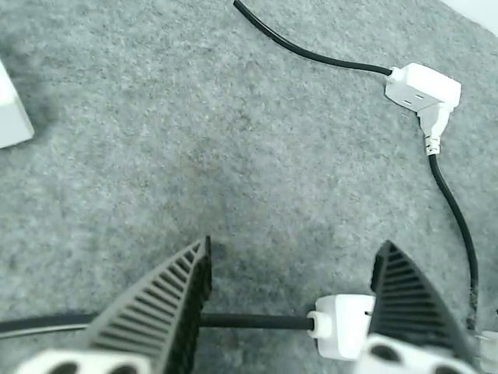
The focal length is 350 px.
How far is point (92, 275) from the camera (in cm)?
14.4
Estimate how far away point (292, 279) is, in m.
0.182
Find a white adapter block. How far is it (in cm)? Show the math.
Position in the image: (341, 317)
Endpoints: (333, 359), (343, 295)
Size in the image = √((343 − 333)² + (359 − 295)²) = 65 px
True size ≈ 2.9 cm
Distance = focal length × true size / size in the image = 350 × 2.9 / 65 = 15.6 cm
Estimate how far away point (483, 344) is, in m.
0.224
